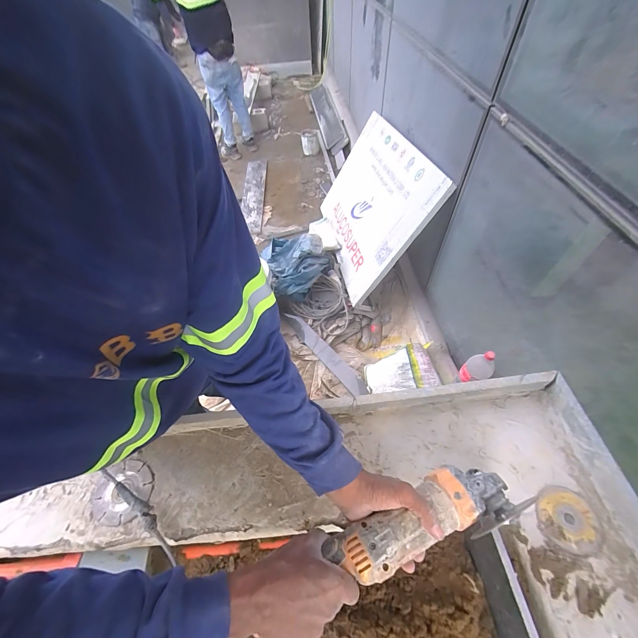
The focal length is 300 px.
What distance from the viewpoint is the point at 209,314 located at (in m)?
0.285

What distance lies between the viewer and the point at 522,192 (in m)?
1.314

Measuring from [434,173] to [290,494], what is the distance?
4.252ft

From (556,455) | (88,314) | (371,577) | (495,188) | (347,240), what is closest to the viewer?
(88,314)

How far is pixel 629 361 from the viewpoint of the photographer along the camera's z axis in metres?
1.251

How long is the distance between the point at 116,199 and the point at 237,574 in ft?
1.185

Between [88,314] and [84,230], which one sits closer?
[84,230]

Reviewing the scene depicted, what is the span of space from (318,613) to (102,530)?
0.393m

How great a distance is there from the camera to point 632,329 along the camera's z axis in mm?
1338

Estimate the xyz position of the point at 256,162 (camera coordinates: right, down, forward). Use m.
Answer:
(-0.526, -1.293, 2.522)

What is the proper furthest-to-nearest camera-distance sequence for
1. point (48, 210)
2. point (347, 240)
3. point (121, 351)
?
point (347, 240), point (121, 351), point (48, 210)

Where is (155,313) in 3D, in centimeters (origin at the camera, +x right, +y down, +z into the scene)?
(-13.4, -0.4, 24.1)

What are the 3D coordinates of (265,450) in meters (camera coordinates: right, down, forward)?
(-0.100, 0.245, 0.537)

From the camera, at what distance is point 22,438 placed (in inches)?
8.44

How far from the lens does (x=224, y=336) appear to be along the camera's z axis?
1.024 ft

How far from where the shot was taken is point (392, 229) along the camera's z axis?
1.431 m

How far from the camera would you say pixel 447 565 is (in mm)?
464

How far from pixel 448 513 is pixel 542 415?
29.4 centimetres

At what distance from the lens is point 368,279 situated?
1551 mm

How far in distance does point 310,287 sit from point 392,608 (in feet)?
4.238

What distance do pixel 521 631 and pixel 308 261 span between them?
1.470 meters

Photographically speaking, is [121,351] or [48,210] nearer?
[48,210]

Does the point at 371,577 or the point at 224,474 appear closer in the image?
the point at 371,577
